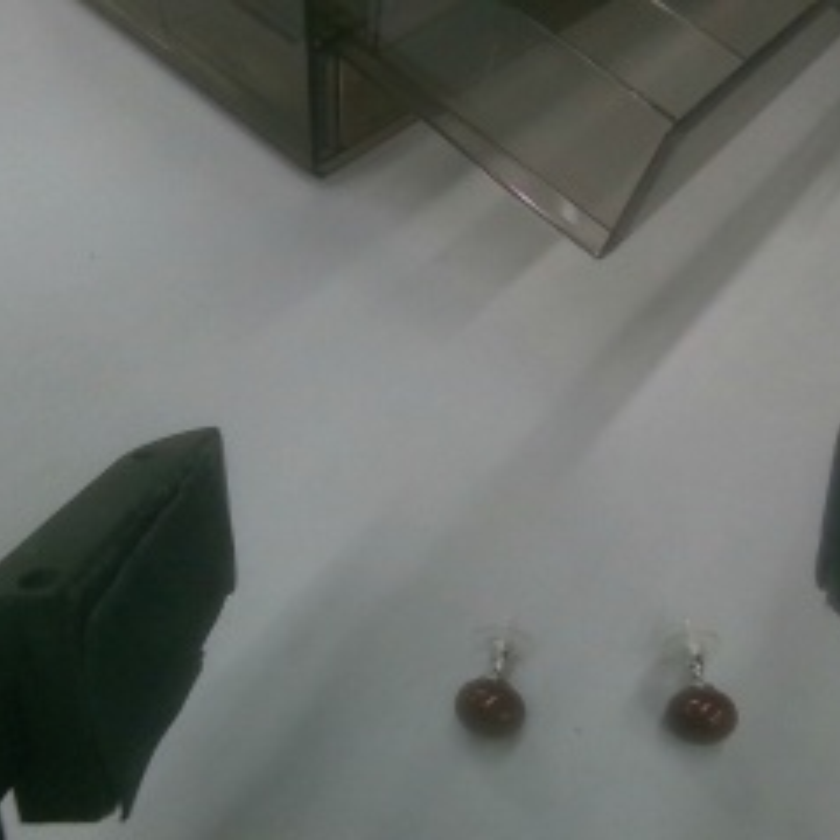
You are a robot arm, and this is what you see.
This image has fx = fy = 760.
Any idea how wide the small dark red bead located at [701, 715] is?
About 11 mm
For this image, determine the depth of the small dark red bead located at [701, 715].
About 124 mm
